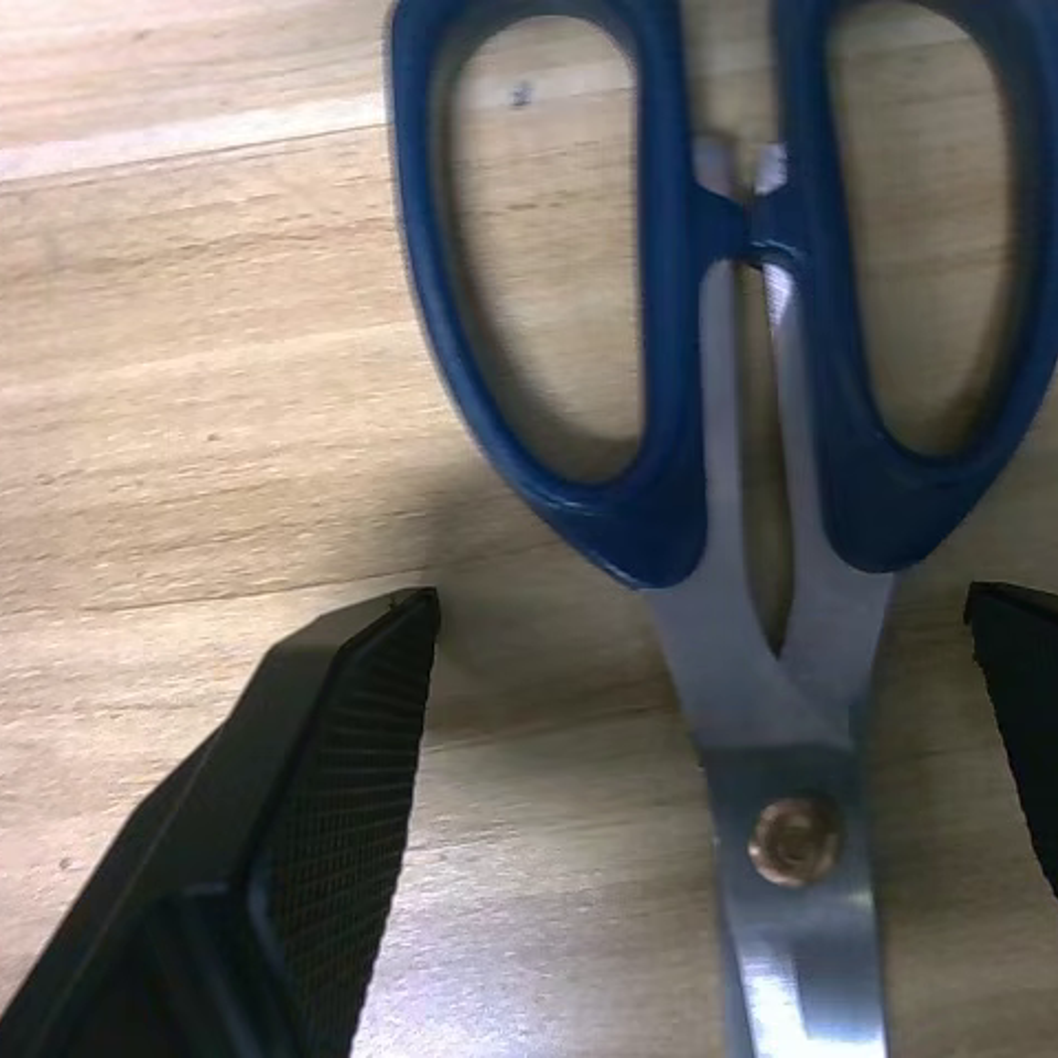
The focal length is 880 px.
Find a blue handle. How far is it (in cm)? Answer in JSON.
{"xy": [640, 523], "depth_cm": 9.5}
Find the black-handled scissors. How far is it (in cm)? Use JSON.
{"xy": [776, 721], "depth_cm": 9.7}
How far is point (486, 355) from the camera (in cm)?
10.5
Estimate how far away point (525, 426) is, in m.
0.104
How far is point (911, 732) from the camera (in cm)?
10.1
